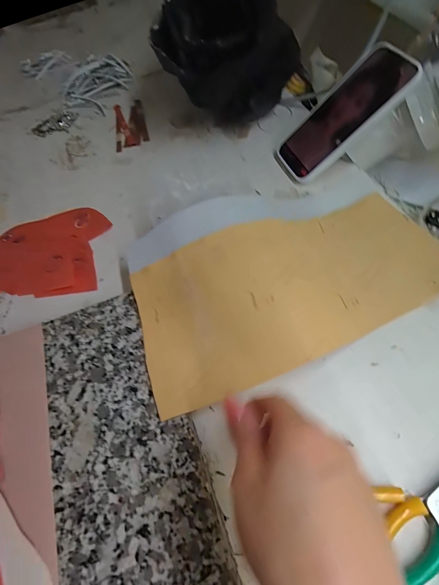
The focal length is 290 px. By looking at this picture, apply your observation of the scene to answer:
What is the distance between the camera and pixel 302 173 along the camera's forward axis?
39.9 cm

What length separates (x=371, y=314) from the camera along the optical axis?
30.7 centimetres

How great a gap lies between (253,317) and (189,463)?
0.132 metres

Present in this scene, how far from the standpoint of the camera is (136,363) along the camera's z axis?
0.926 feet

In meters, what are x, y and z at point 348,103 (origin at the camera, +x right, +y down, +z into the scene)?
(0.161, -0.238, 0.374)

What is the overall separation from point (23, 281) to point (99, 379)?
19.1 cm

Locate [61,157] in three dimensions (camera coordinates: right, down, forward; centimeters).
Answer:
(-26.8, -22.9, 48.6)

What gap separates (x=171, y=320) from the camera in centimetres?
29.6

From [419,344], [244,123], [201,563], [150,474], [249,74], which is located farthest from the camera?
[244,123]

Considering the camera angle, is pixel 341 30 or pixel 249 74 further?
pixel 341 30

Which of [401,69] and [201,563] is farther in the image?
[401,69]

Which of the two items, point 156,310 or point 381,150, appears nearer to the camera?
point 156,310

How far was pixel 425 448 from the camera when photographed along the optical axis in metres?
0.249

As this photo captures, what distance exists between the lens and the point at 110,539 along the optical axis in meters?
0.219

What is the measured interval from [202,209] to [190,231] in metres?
0.039

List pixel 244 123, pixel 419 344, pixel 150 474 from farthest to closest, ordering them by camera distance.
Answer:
pixel 244 123
pixel 419 344
pixel 150 474

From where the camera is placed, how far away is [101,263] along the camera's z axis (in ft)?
1.241

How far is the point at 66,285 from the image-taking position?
361 mm

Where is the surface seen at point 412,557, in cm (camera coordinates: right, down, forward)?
(13.7, 18.9, 21.8)

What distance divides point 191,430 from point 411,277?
0.276m

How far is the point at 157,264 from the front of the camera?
30.3cm

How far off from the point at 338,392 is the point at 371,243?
0.178 meters

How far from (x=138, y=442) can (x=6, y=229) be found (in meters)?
0.369
